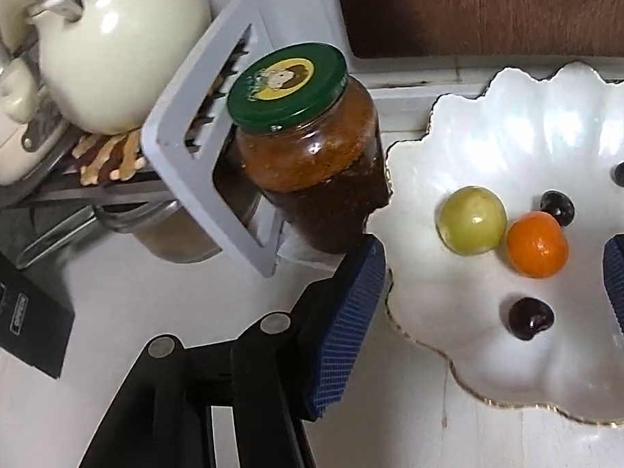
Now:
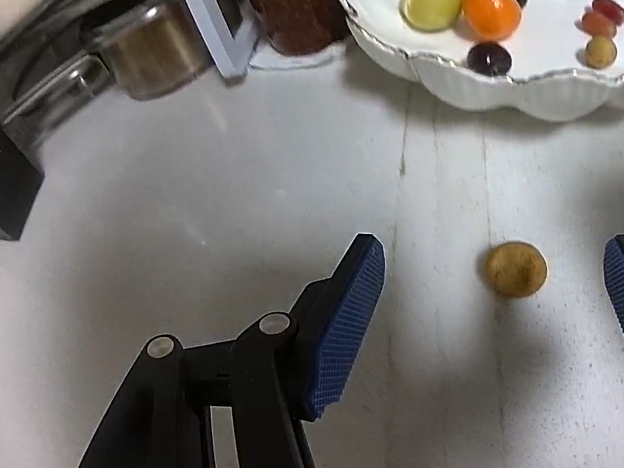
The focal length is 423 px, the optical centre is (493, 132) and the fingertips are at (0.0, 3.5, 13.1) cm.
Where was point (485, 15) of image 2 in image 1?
[530, 261]
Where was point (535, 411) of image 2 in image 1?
out of view
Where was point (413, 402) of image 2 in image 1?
out of view
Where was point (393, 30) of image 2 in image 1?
[429, 255]
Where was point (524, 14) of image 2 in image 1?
[569, 244]
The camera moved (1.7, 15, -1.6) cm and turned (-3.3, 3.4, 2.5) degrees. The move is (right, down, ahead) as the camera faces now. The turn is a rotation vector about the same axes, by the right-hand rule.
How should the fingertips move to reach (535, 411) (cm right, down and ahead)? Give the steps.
In image 1: out of view, so can't triangulate
Depth by eye ~ 15.1 cm
Right of the camera ~ 1.8 cm
Down from the camera ~ 11.9 cm
Offset = (right, down, depth) - fingertips = (1.8, 11.9, 15.1) - (0.0, 3.5, 13.1) = (1.8, 8.4, 2.0) cm
Is that point where the fingertips would close? no
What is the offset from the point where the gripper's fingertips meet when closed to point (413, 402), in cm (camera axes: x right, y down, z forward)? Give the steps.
In image 1: out of view, so can't triangulate
Depth by eye ~ 15.4 cm
Right of the camera ~ -3.5 cm
Down from the camera ~ 11.7 cm
Offset = (right, down, depth) - fingertips = (-3.5, 11.7, 15.4) - (0.0, 3.5, 13.1) = (-3.5, 8.2, 2.3) cm
Is that point where the fingertips would close? no
